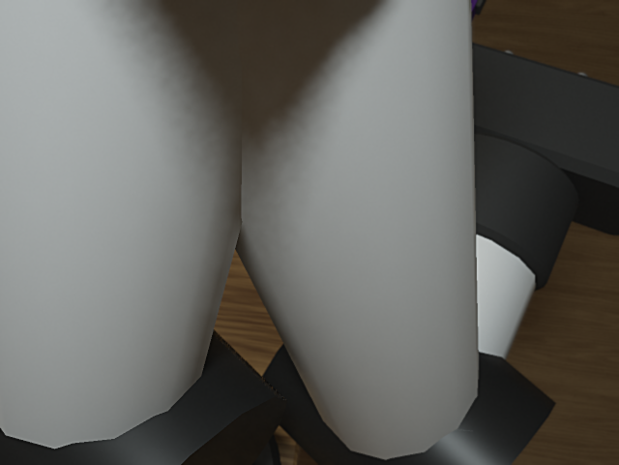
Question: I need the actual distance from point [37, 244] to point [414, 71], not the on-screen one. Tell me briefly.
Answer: The distance is about 72 mm.

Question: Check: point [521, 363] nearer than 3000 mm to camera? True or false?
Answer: True.

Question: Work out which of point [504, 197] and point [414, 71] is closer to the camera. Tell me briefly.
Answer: The closer one is point [414, 71].

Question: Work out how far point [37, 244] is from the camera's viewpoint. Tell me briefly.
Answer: Roughly 135 mm from the viewpoint.

